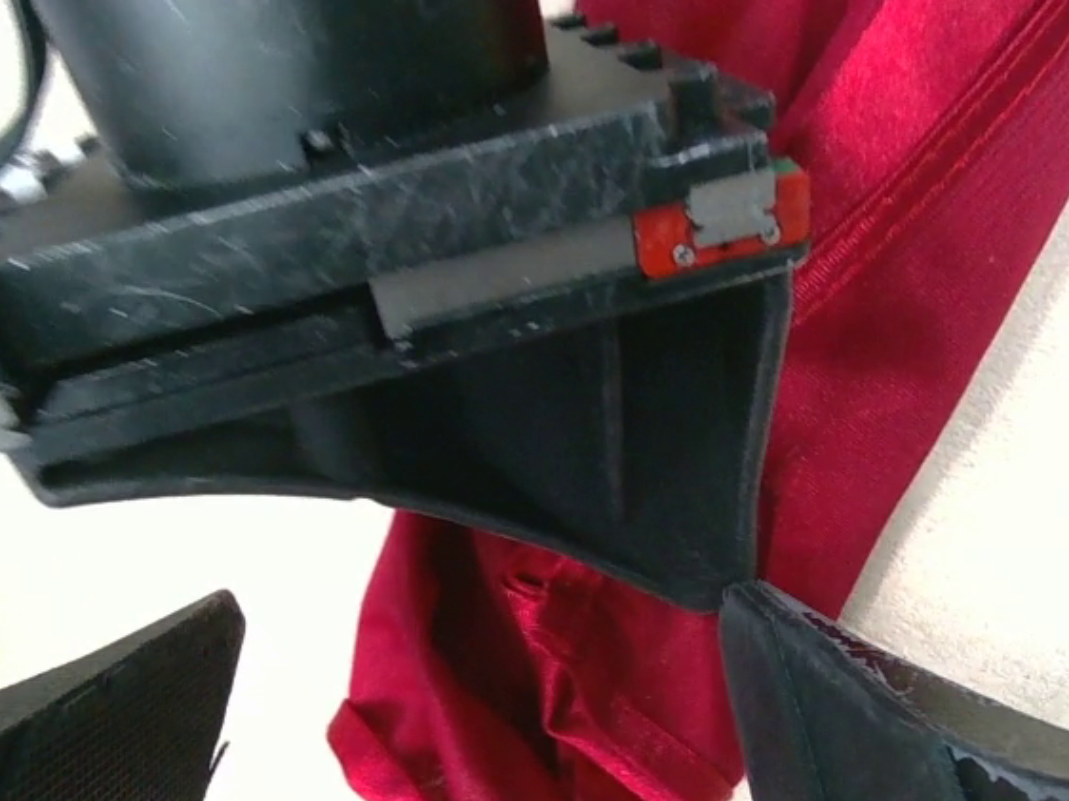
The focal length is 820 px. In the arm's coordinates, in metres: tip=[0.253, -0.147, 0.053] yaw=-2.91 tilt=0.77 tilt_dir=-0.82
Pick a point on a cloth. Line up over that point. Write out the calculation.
Cloth: pixel (531, 737)
Spot straight below the gripper: (578, 545)
Offset right in the image ≈ 0.001 m
Offset up in the image ≈ -0.035 m
Image right, in the arm's axes = (cos(yaw), sin(yaw)) = (cos(-2.91), sin(-2.91)) = (-0.973, -0.230)
Image up, in the arm's axes = (-sin(yaw), cos(yaw)) = (0.230, -0.973)
Move = offset right × image right + offset up × image up = 0.001 × (-0.973, -0.230) + (-0.035) × (0.230, -0.973) = (-0.009, 0.034) m
New position = tip + move = (0.253, -0.147) + (-0.009, 0.034) = (0.244, -0.113) m
Length of the move = √((-0.009)² + 0.034²) = 0.035 m
Lined up to begin with (within 0.02 m)? 0.035 ≥ 0.02, so no
